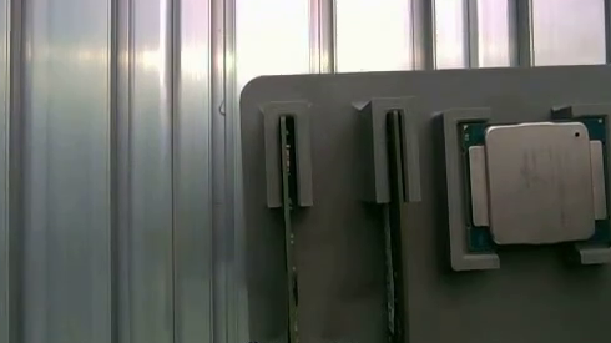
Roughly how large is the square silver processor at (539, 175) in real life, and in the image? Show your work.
Real size ~ 4.3 cm
Endpoints: (536, 124), (543, 243)
Size in the image = sqrt((543 - 536)**2 + (243 - 124)**2) = 119 px
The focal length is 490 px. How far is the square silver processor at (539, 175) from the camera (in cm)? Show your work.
Depth = focal length * real size / size in the image = 490 * 4.3 / 119 = 17.7 cm
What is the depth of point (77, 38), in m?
0.193
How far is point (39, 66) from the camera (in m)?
0.192
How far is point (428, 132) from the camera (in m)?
0.186
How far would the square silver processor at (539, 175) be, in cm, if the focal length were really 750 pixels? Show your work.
Depth = focal length * real size / size in the image = 750 * 4.3 / 119 = 27.1 cm
